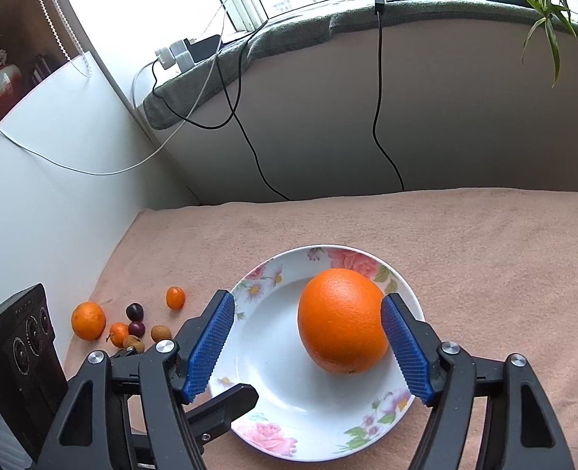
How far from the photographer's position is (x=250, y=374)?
0.647 feet

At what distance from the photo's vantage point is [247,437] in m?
0.144

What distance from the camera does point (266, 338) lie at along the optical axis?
219 mm

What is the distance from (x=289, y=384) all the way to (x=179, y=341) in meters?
0.143

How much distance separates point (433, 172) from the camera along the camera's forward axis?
0.363 m

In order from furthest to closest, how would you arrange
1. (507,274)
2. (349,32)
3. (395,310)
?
(349,32) → (507,274) → (395,310)

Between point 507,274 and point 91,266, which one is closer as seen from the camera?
point 507,274

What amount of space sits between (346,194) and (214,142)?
0.276m

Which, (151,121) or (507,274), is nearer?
(507,274)

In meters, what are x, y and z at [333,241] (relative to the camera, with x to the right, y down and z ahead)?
(0.046, 0.007, 0.262)

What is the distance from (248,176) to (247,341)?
14.60 inches

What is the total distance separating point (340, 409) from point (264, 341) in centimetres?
9.2

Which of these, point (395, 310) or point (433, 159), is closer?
point (395, 310)

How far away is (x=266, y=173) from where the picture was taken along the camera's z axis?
1.596ft

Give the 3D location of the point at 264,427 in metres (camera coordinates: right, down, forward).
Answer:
(-0.021, 0.145, 0.153)

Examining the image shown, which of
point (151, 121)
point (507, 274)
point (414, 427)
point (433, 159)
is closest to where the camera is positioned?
point (414, 427)

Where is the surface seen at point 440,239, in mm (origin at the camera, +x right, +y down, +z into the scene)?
(142, 5, 211)

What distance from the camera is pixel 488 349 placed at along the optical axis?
0.447ft

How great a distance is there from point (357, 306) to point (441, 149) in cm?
31.6

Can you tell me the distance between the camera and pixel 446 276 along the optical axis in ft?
0.618

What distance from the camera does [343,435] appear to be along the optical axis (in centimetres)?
13.0

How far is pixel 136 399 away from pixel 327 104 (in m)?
0.476

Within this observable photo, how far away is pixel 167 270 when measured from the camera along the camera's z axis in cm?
34.7
